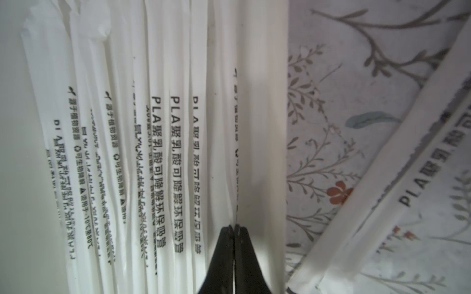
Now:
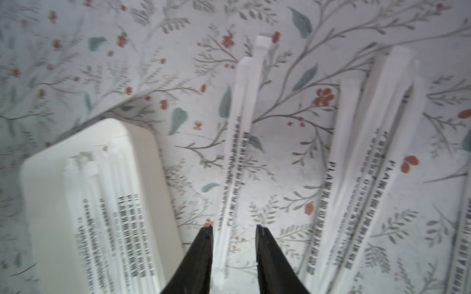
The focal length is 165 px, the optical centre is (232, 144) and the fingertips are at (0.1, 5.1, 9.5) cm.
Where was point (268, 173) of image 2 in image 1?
out of view
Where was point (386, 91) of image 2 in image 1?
out of view
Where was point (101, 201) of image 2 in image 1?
[108, 96]
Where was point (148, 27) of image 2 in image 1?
out of view
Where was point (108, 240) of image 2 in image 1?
[114, 174]
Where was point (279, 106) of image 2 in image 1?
out of view
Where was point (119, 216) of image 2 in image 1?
[147, 135]
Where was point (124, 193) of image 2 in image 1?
[166, 90]
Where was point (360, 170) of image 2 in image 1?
out of view
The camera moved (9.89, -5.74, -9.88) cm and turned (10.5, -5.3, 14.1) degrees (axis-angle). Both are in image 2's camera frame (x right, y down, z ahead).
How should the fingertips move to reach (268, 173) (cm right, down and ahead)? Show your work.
Match in image 1: out of view, so can't triangulate
Depth by eye ≈ 16.0 cm
Right of the camera ≈ 3.5 cm
Down from the camera ≈ 2.6 cm
From the fingertips = (right, down, depth) − fingertips = (3.5, 2.6, 16.0) − (0.1, 5.1, 9.5) = (3.4, -2.5, 6.5) cm
Between the fingers? no
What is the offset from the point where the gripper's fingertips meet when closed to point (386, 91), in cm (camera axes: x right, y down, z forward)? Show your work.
Match in image 1: out of view, so can't triangulate
Depth by eye ≈ 13.1 cm
Right of the camera ≈ 12.2 cm
Down from the camera ≈ -3.9 cm
From the fingertips = (right, down, depth) − fingertips = (12.2, -3.9, 13.1) − (0.1, 5.1, 9.5) = (12.1, -9.0, 3.6) cm
Between the fingers? no
